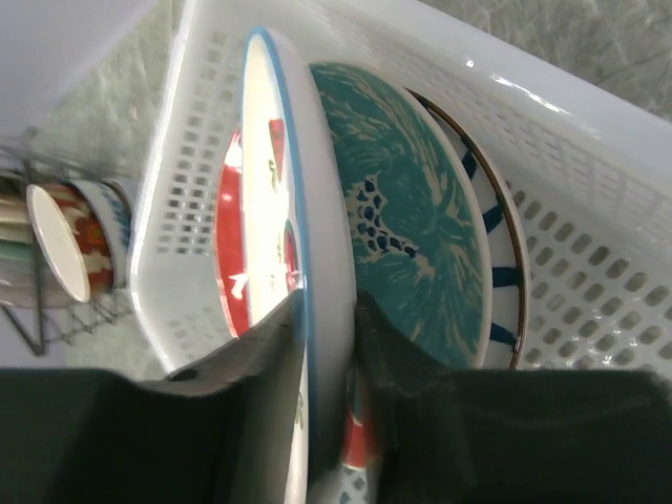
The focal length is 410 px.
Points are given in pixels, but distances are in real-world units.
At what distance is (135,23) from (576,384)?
0.58 m

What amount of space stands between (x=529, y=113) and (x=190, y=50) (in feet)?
0.63

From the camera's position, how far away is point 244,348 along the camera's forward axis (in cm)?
9.1

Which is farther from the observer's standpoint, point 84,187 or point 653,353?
point 84,187

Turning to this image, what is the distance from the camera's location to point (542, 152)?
15.9cm

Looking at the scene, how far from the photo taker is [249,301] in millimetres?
281

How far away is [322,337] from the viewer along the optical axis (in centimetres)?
11.2

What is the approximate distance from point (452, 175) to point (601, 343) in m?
0.12

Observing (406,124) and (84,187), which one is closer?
(406,124)

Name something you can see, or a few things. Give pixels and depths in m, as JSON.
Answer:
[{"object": "teal-patterned plate", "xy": [420, 232], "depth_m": 0.180}, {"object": "bin", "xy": [588, 179], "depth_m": 0.147}, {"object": "navy-striped plate", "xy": [503, 281], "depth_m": 0.153}]

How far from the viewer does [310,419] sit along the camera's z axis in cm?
10.8

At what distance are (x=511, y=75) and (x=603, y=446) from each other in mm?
112

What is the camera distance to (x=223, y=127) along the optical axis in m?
0.27

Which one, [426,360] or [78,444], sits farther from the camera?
[426,360]

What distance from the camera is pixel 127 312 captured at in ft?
1.96

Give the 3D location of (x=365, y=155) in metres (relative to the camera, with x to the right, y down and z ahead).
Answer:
(0.011, -0.045, 0.198)

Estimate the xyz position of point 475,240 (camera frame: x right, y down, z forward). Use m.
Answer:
(0.047, -0.003, 0.148)

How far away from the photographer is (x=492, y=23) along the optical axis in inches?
8.59
